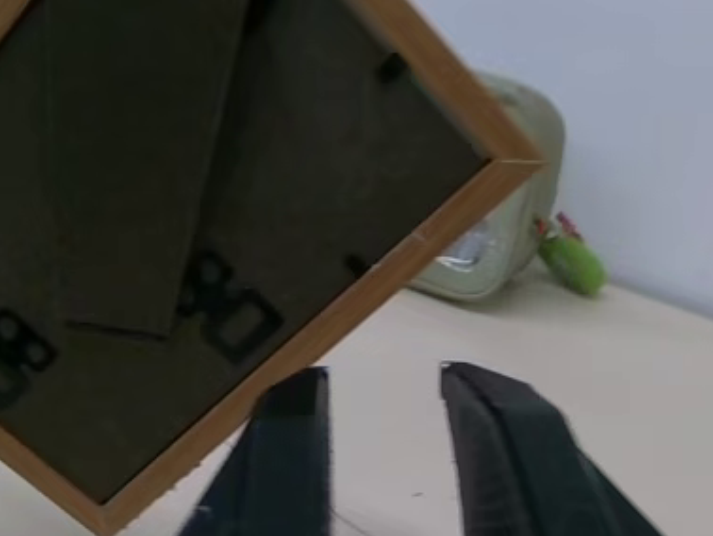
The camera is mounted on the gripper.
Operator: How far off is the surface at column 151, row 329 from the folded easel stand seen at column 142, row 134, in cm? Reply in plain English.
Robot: Straight line: 5 cm.
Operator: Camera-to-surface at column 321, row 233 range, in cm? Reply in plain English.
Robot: 20 cm or so.
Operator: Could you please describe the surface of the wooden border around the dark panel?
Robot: It is a light brown wood with thin seam lines visible where pieces meet at the corners.
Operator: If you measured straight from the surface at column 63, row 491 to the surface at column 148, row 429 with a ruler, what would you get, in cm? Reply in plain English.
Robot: I'd say 4 cm.
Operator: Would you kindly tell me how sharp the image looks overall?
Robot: Somewhat blurry and soft.
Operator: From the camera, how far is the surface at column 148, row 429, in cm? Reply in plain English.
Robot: Somewhere near 22 cm.
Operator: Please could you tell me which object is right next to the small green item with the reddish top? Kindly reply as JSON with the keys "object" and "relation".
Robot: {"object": "pale green rounded case", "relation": "next to"}
